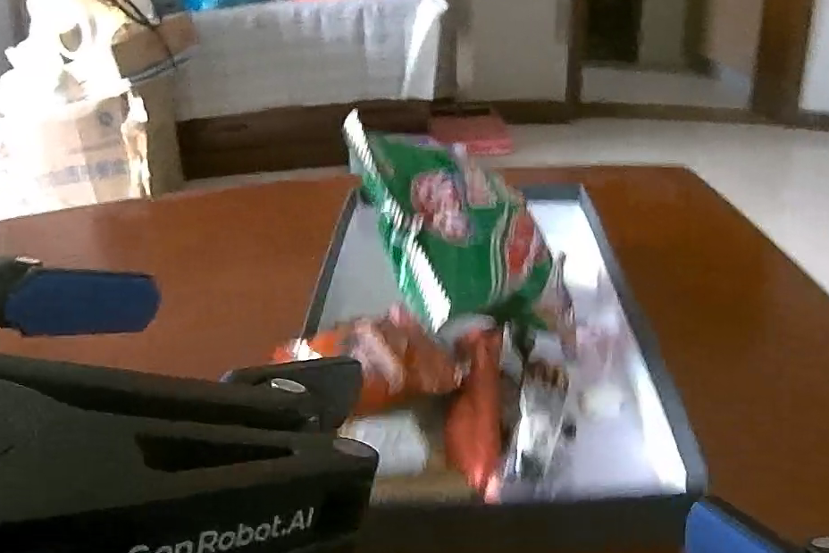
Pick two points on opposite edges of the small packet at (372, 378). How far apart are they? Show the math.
Real size: about 4.4 cm
Edges: (354, 321), (383, 412)
Apparent size = sqrt((383 - 354)^2 + (412 - 321)^2) = 96 px
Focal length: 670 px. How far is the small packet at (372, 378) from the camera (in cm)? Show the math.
Depth = focal length * real size / apparent size = 670 * 4.4 / 96 = 30.7 cm
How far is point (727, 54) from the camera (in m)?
3.014
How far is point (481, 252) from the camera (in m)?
0.293
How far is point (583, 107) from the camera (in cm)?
236.6
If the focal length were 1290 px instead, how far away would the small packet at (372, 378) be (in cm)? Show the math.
Depth = focal length * real size / apparent size = 1290 * 4.4 / 96 = 59.1 cm
